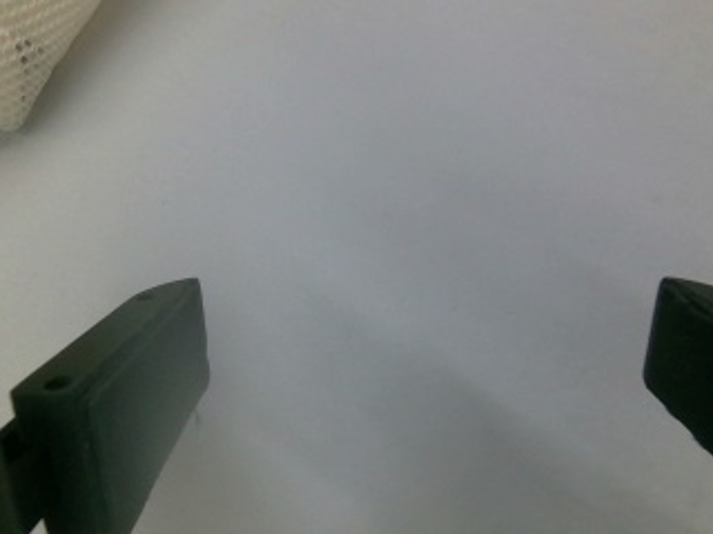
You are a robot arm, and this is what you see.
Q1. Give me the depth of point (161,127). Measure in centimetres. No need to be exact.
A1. 19 cm

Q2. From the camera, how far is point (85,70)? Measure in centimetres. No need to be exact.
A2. 21 cm

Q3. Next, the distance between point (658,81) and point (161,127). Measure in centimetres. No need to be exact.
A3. 21 cm

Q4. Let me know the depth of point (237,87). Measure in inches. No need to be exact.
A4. 8 in

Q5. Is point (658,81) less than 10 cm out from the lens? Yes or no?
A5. no

